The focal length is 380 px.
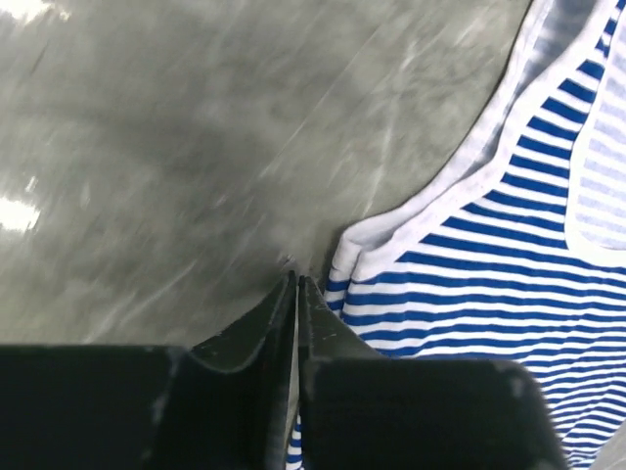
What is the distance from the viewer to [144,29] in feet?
0.33

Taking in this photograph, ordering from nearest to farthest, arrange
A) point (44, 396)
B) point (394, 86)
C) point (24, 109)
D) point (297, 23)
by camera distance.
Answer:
1. point (44, 396)
2. point (24, 109)
3. point (297, 23)
4. point (394, 86)

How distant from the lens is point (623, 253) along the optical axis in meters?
0.24

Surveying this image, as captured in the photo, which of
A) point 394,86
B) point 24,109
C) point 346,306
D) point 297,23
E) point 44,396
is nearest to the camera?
point 44,396

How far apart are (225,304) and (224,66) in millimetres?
82

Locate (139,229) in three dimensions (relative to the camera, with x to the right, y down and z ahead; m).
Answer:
(-0.054, -0.002, 0.120)

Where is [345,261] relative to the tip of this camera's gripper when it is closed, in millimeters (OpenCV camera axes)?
(20, -8, 6)

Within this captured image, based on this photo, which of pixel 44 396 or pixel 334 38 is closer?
pixel 44 396

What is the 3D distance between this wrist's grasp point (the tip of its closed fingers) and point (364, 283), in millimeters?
30

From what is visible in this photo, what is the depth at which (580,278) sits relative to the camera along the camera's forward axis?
23.2 cm

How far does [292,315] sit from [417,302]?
6.8 cm

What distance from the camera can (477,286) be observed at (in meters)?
0.19

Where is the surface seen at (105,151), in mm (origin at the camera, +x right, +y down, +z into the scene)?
(-59, -25, 108)

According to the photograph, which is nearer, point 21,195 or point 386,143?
point 21,195

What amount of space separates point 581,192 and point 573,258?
1.66 inches

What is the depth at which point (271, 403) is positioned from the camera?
0.281ft

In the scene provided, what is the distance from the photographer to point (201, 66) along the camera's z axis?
111 millimetres

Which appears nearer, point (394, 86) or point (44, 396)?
point (44, 396)

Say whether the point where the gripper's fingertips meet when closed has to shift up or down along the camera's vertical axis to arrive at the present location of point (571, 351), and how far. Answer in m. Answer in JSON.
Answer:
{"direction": "down", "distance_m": 0.062}

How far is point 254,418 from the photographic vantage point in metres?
0.06

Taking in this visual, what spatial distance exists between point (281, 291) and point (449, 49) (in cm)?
11.0

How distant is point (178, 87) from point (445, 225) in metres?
0.12

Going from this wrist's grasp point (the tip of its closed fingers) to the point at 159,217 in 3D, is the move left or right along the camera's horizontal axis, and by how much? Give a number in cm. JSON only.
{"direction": "left", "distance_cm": 4.2}

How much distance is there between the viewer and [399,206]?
0.16 m

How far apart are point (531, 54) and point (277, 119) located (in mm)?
117

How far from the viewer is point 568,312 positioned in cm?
24.3

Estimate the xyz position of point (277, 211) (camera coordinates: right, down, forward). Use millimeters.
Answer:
(-12, -9, 139)
